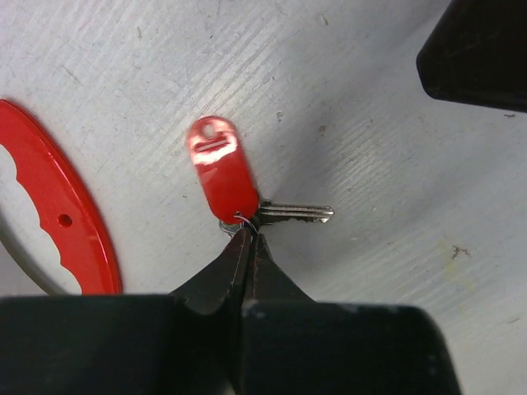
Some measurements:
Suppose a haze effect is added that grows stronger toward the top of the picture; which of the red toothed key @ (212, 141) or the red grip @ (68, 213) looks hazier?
The red toothed key

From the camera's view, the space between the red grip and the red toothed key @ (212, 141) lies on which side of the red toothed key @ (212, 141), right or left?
Left

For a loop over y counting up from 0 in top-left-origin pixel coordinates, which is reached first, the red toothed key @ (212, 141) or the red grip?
The red toothed key

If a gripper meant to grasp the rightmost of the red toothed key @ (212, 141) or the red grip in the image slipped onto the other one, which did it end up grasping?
The red grip

